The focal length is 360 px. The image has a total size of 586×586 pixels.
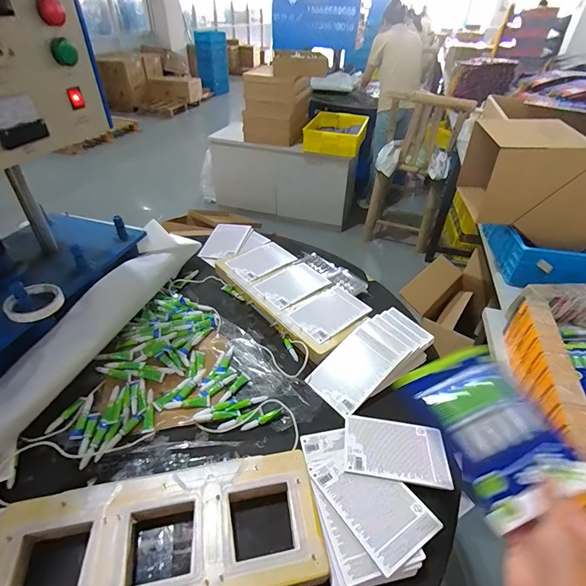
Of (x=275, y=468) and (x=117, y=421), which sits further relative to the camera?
(x=117, y=421)

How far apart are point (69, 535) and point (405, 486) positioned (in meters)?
0.49

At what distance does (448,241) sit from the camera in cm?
257.4

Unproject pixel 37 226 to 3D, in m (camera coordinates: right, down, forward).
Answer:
(-0.552, -0.144, 0.782)

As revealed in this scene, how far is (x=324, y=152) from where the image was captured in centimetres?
234.9

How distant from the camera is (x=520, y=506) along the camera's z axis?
1.110 ft

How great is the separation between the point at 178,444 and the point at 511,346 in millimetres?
704

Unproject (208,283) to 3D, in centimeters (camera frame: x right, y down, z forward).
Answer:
(-22.6, -2.5, 96.5)

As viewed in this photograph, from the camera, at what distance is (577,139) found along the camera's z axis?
906mm

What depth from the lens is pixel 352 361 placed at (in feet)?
2.39

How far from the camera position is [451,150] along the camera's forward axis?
2.11 metres

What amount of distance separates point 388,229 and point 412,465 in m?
2.37

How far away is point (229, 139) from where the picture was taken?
250.1 cm

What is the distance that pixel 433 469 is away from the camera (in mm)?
573

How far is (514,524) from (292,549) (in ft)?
0.92

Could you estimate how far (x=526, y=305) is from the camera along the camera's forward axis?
0.76 metres

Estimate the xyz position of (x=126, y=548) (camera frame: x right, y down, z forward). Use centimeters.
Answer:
(-21.5, 33.0, 46.6)

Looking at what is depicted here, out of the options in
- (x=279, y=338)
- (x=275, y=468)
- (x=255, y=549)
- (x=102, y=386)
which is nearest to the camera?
(x=255, y=549)

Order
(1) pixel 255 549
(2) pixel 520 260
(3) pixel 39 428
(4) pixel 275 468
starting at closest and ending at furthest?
(1) pixel 255 549, (4) pixel 275 468, (3) pixel 39 428, (2) pixel 520 260

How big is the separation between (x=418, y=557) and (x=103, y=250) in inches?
31.39

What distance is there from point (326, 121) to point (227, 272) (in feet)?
6.94

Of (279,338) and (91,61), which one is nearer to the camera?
(91,61)
